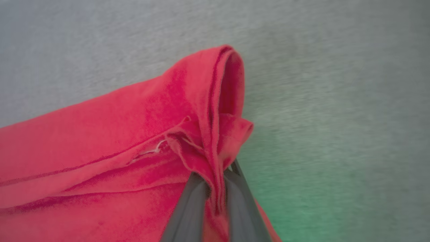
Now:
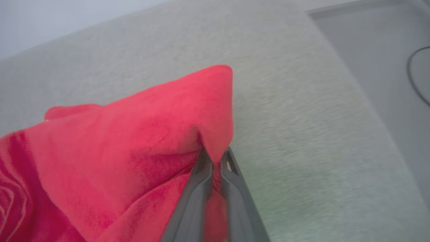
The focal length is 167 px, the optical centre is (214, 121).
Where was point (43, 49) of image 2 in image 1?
out of view
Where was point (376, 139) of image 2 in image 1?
out of view
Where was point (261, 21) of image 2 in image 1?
out of view
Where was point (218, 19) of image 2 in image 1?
out of view
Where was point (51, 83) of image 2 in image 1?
[88, 16]
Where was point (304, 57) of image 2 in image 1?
out of view
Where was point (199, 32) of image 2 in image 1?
out of view
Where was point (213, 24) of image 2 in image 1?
out of view
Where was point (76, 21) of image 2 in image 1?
out of view
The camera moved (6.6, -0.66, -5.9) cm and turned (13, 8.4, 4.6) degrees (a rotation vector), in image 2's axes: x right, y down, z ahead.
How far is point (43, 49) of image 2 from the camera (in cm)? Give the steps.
In image 1: out of view, so can't triangulate
Depth by eye: about 27.4 cm
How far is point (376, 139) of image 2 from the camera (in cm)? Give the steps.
In image 1: out of view, so can't triangulate
Depth by eye: about 15.6 cm
